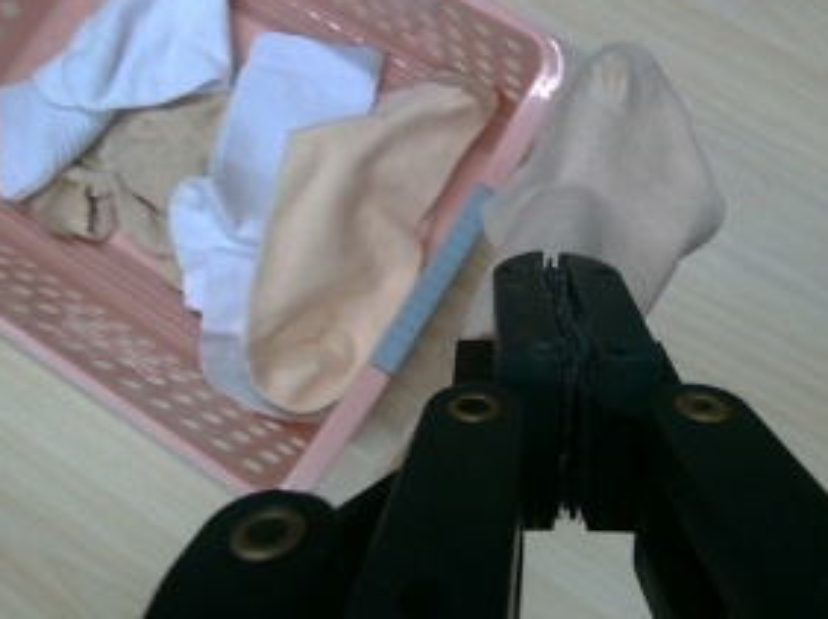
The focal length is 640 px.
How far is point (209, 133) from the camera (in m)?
0.322
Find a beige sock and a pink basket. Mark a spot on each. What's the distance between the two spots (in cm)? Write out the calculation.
Beige sock: at (368, 165), depth ~ 28.7 cm
Pink basket: at (69, 294), depth ~ 30.6 cm
Offset across the image ~ 16.0 cm
Depth offset = 30.6 - 28.7 = 1.9 cm
Distance = sqrt(offset across the image**2 + depth offset**2) = sqrt(16.0**2 + 1.9**2) = 16.1 cm
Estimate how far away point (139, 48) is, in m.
0.328
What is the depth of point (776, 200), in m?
0.319
